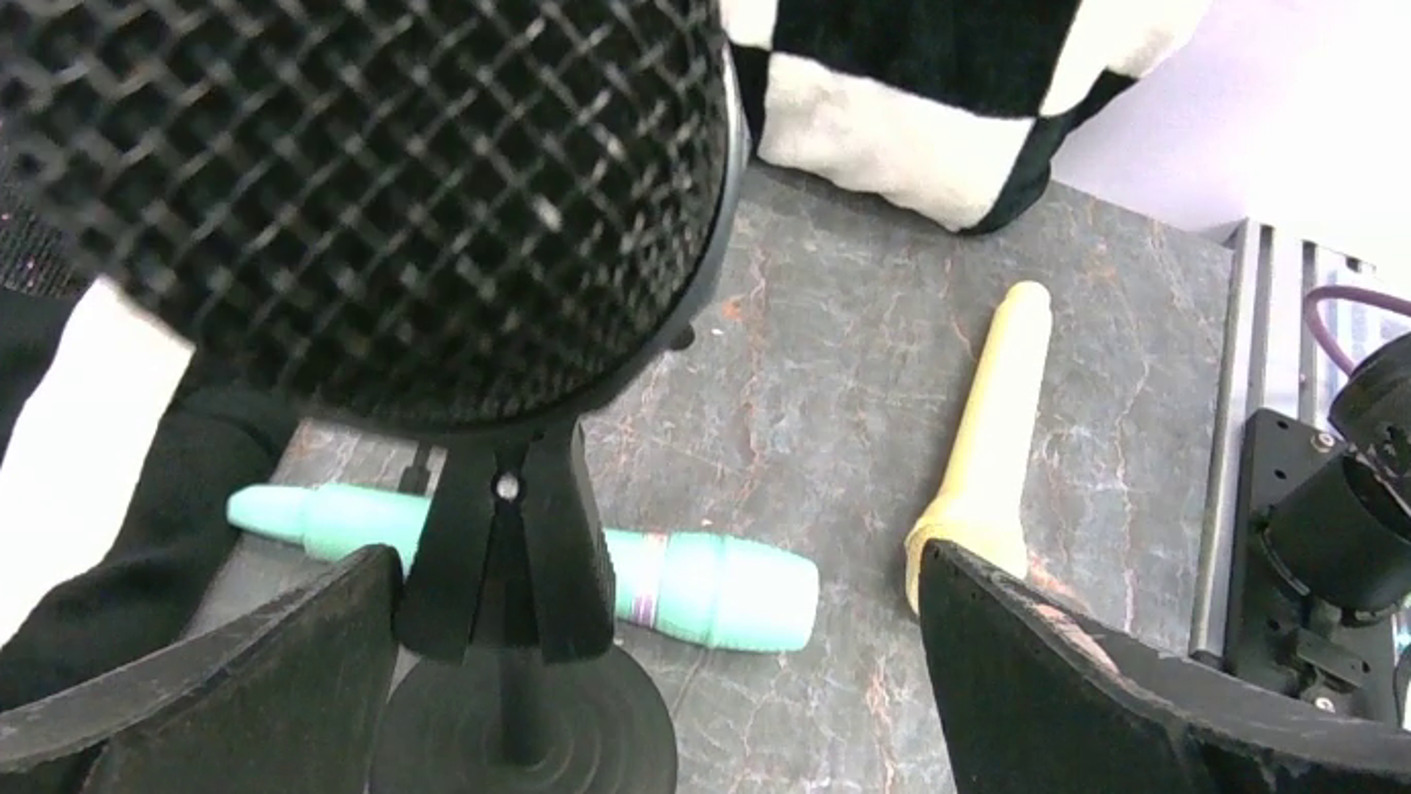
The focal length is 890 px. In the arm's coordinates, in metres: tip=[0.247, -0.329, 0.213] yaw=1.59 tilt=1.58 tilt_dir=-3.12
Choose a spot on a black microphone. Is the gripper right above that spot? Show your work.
Black microphone: pixel (387, 162)
Going straight down, the gripper lands at: (658, 563)
Error right in the image ~ -0.032 m
Error up in the image ~ -0.008 m (measured in the arm's xy plane; from this camera angle, the point appears above the landing spot)
Image right, in the arm's axes = (cos(yaw), sin(yaw)) = (cos(1.59), sin(1.59)) = (-0.019, 1.000)
Image up, in the arm's axes = (-sin(yaw), cos(yaw)) = (-1.000, -0.019)
Move = error right * image right + error up * image up = -0.032 * (-0.019, 1.000) + (-0.008) * (-1.000, -0.019) = (0.009, -0.032) m
Target = tip + move = (0.247, -0.329) + (0.009, -0.032) = (0.256, -0.361) m
Distance to move = sqrt(0.009**2 + (-0.032)**2) = 0.033 m
Lined up (within 0.02 m)? 0.033 >= 0.02, so no
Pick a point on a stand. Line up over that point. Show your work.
Stand: pixel (526, 762)
Going straight down, the gripper lands at: (658, 563)
Error right in the image ~ -0.028 m
Error up in the image ~ 0.033 m (measured in the arm's xy plane; from this camera angle, the point appears below the landing spot)
Image right, in the arm's axes = (cos(yaw), sin(yaw)) = (cos(1.59), sin(1.59)) = (-0.019, 1.000)
Image up, in the arm's axes = (-sin(yaw), cos(yaw)) = (-1.000, -0.019)
Move = error right * image right + error up * image up = -0.028 * (-0.019, 1.000) + 0.033 * (-1.000, -0.019) = (-0.032, -0.029) m
Target = tip + move = (0.247, -0.329) + (-0.032, -0.029) = (0.215, -0.358) m
Distance to move = sqrt((-0.032)**2 + (-0.029)**2) = 0.043 m
Already lined up (within 0.02 m)? 0.043 >= 0.02, so no
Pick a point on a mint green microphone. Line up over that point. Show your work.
Mint green microphone: pixel (712, 588)
Going straight down, the gripper lands at: (658, 563)
Error right in the image ~ 0.035 m
Error up in the image ~ 0.093 m (measured in the arm's xy plane; from this camera angle, the point appears below the landing spot)
Image right, in the arm's axes = (cos(yaw), sin(yaw)) = (cos(1.59), sin(1.59)) = (-0.019, 1.000)
Image up, in the arm's axes = (-sin(yaw), cos(yaw)) = (-1.000, -0.019)
Move = error right * image right + error up * image up = 0.035 * (-0.019, 1.000) + 0.093 * (-1.000, -0.019) = (-0.094, 0.033) m
Target = tip + move = (0.247, -0.329) + (-0.094, 0.033) = (0.153, -0.296) m
Distance to move = sqrt((-0.094)**2 + 0.033**2) = 0.100 m
Already lined up (within 0.02 m)? 0.100 >= 0.02, so no
